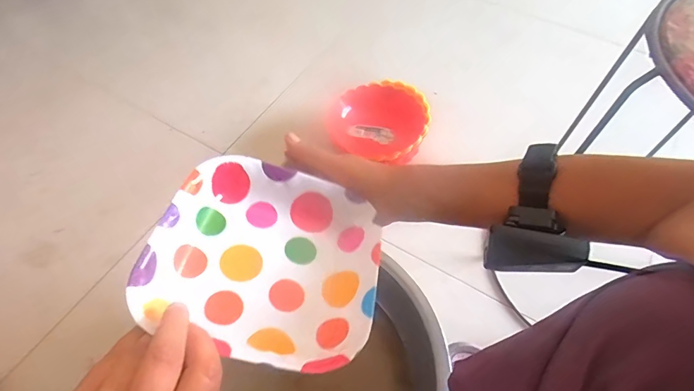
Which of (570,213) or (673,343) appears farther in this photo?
(570,213)

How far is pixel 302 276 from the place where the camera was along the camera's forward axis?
1.112 feet

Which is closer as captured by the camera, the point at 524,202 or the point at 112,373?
the point at 112,373

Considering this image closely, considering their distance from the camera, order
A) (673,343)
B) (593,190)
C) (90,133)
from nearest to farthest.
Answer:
(673,343), (593,190), (90,133)

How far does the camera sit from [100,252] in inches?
26.60

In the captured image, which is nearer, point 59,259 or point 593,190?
point 593,190

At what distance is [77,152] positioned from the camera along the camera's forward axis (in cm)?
87.1

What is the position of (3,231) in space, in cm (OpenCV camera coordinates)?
(-65.7, 6.9, 76.3)

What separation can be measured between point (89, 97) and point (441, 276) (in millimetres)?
911

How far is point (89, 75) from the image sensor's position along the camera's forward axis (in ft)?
3.320

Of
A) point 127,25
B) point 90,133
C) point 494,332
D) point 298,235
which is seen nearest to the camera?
point 298,235

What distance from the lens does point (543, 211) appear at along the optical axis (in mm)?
307

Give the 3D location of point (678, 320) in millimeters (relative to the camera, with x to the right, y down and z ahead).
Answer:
(176, 66, 212)

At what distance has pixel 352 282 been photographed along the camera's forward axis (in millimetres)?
331

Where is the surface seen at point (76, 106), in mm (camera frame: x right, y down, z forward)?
(-642, -212, 948)

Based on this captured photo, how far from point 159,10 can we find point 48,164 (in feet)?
2.745

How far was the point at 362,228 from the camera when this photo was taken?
37.0 cm

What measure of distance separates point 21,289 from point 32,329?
0.364ft

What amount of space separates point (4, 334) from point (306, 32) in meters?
1.103

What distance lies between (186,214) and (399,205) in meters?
0.190

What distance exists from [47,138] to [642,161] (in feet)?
3.520

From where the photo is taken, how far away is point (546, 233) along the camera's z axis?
11.82 inches

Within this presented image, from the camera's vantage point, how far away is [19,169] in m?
0.844
